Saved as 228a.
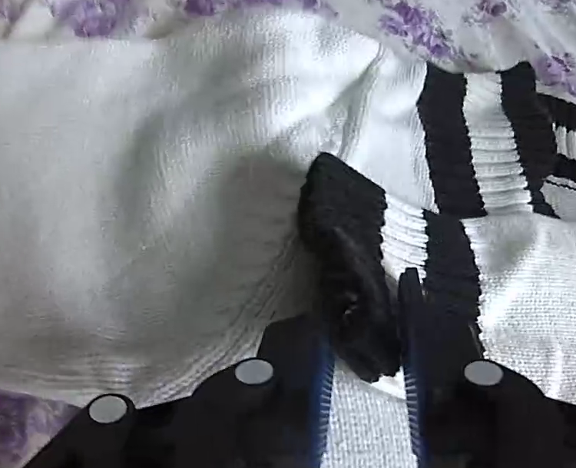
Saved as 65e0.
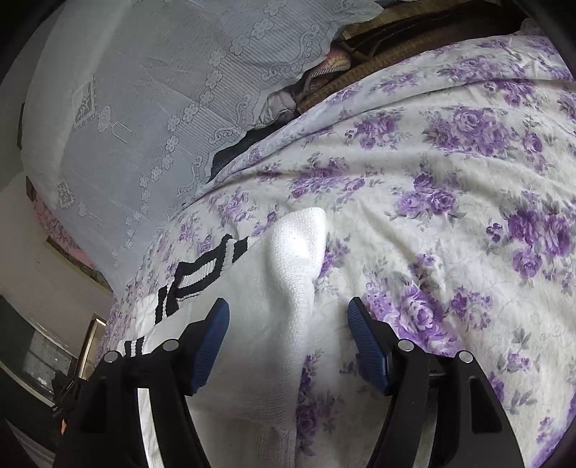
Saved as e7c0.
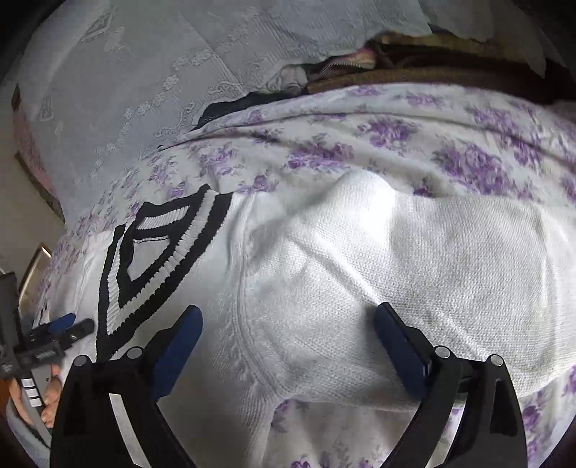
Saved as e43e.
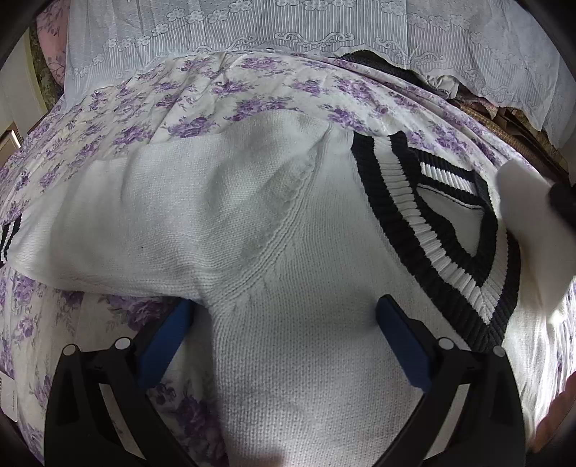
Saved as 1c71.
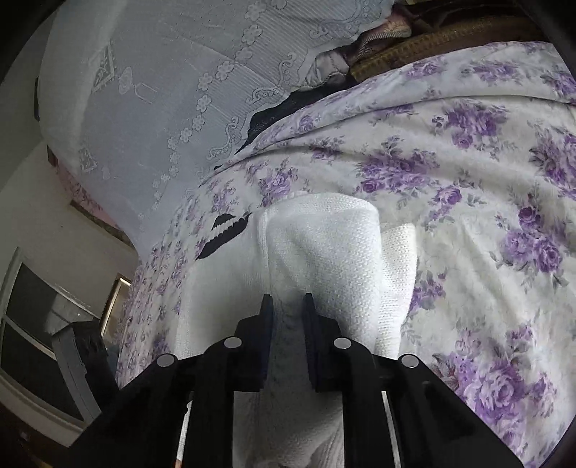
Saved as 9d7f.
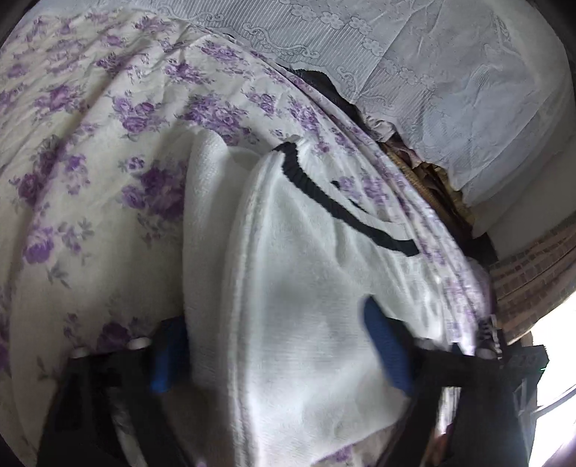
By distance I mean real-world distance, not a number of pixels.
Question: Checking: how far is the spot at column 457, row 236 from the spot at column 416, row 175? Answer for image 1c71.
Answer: ~6.0 centimetres

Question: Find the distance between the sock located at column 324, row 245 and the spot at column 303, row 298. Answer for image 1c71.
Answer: 3.2 centimetres or so.

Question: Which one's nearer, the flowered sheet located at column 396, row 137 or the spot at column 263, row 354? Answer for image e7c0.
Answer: The spot at column 263, row 354 sits closer.

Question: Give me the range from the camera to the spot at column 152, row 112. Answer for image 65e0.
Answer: Somewhere near 43.8 centimetres.

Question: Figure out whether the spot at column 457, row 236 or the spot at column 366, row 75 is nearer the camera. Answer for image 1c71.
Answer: The spot at column 457, row 236 is nearer the lens.

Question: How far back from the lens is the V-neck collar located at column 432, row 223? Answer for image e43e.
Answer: Maybe 14.7 centimetres.

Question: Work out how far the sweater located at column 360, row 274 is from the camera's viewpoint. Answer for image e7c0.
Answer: Around 11.7 centimetres.

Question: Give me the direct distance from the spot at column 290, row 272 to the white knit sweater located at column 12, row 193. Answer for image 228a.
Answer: Roughly 9.4 centimetres.

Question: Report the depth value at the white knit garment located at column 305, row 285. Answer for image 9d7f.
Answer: Estimated at 11.9 centimetres.

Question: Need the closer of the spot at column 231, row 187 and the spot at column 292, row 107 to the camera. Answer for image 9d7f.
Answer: The spot at column 231, row 187, I think.

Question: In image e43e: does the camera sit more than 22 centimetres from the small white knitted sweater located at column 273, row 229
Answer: no

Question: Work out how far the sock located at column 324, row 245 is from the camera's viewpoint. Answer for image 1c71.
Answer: Approximately 12.3 centimetres.

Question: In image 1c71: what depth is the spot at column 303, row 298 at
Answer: The spot at column 303, row 298 sits about 11.6 centimetres away.

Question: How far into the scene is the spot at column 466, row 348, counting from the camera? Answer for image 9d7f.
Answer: About 34.8 centimetres from the camera.

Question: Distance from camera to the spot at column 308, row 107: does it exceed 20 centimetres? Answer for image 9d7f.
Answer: yes

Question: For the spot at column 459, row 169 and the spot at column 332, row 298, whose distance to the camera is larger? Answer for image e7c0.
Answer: The spot at column 459, row 169 is further away.

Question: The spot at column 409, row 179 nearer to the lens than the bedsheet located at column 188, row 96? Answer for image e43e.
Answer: yes

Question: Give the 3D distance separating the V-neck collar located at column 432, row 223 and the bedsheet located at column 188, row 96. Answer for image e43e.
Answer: About 29.5 centimetres, straight-line.

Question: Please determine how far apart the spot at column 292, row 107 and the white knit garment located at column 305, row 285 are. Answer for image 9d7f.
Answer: 25.6 centimetres

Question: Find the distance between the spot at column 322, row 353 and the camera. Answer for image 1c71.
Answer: 7.8 centimetres.

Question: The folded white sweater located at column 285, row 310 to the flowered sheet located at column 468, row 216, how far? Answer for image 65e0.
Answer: Best guess: 11.7 centimetres.

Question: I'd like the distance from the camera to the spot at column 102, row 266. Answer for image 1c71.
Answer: 126.4 centimetres from the camera.

